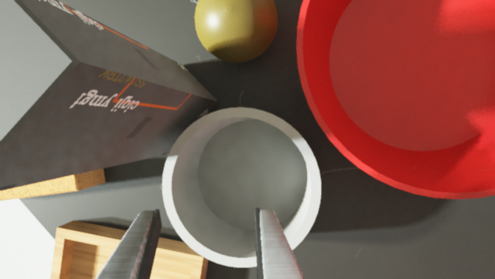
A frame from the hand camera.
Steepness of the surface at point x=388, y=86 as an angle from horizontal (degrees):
0 deg
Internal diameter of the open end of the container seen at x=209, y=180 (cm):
6.0 centimetres
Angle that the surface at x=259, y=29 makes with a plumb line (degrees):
41 deg
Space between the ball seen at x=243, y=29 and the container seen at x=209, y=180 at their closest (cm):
2.3 centimetres
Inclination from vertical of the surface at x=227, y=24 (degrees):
69 deg
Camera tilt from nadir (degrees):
8 deg
